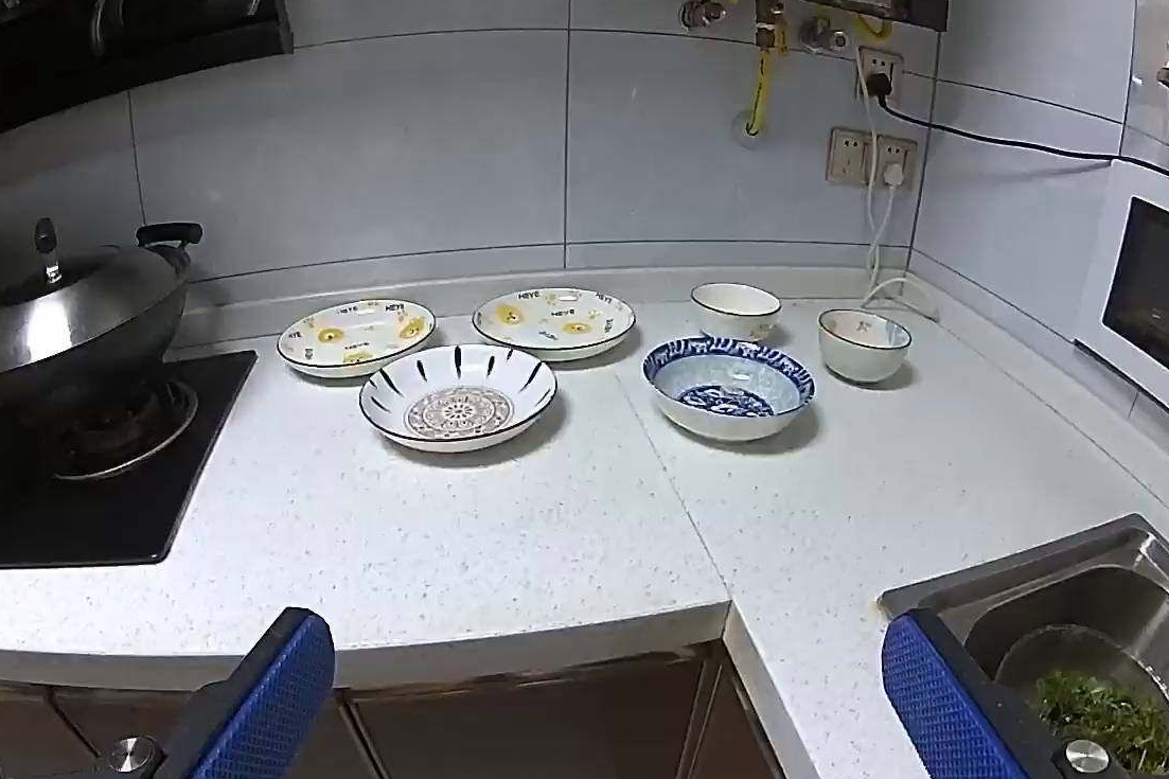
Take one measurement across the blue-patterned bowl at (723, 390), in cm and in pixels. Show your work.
Actual size ≈ 16.5 cm
Edge pixels: (653, 389), (813, 389)
Apparent size = 813 - 653 = 160 px
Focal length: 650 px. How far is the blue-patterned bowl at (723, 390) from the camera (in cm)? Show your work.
Depth = focal length × actual size / apparent size = 650 × 16.5 / 160 = 67.0 cm
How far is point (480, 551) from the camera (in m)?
0.48
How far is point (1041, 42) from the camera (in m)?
0.61
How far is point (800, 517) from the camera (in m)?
0.53
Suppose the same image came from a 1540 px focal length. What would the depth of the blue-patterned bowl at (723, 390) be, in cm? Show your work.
Depth = focal length × actual size / apparent size = 1540 × 16.5 / 160 = 158.8 cm
